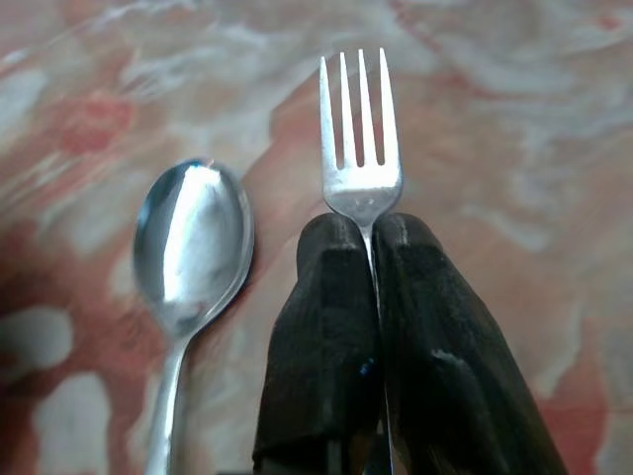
In terms of depth, which comes first from the camera: the spot at pixel column 337, row 234 or the spot at pixel column 359, row 143? -> spot at pixel column 337, row 234
Estimate the true distance between the silver fork near column 363, row 184 and the spot at pixel column 173, row 348. (in cm) Leave out the unit. -> 7.8
Give me the range from the camera to the silver fork near column 363, row 184. (in cm) Leave out the unit. -> 12.6
is the spot at pixel column 173, row 348 further away than 6 centimetres from cam -> yep
